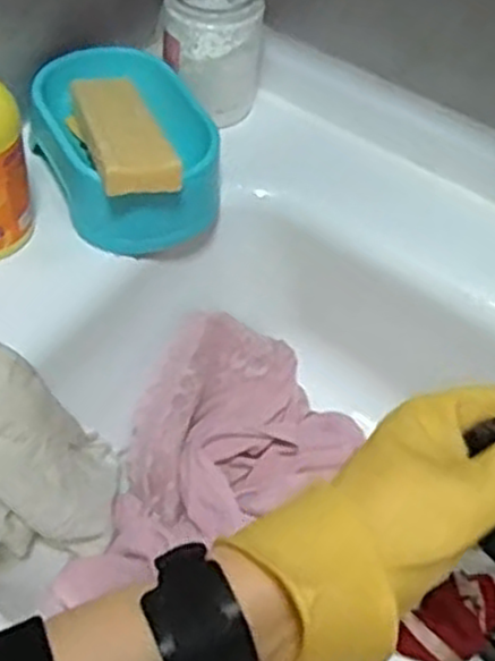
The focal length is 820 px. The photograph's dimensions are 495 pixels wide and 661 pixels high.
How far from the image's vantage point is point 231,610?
34.4 centimetres

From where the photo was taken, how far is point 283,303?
24.07 inches

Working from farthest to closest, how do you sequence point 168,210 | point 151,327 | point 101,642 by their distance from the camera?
1. point 151,327
2. point 168,210
3. point 101,642

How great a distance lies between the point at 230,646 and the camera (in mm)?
343

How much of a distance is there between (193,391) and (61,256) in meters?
0.125

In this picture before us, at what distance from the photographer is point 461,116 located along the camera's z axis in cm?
58.9

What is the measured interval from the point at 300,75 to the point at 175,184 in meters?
0.177

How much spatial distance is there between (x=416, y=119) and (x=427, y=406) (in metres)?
0.281

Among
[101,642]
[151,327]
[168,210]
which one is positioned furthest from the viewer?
[151,327]

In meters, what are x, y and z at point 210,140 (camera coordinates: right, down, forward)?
(-0.025, -0.126, 0.527)

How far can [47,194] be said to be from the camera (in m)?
0.544

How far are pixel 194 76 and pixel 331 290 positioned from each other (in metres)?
0.187

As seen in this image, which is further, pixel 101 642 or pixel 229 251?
pixel 229 251

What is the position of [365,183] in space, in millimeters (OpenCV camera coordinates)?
(88, -111, 607)

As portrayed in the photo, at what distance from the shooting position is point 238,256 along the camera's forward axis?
601 mm

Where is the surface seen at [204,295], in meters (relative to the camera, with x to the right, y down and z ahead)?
(-0.032, -0.027, 0.601)

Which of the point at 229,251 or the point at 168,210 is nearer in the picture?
the point at 168,210

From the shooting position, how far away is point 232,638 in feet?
1.126

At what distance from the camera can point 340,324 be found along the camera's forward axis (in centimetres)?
61.0

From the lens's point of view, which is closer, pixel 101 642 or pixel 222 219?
pixel 101 642

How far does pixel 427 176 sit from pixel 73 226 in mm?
260

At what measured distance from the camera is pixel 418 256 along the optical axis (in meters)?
0.597

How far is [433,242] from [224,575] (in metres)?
0.327
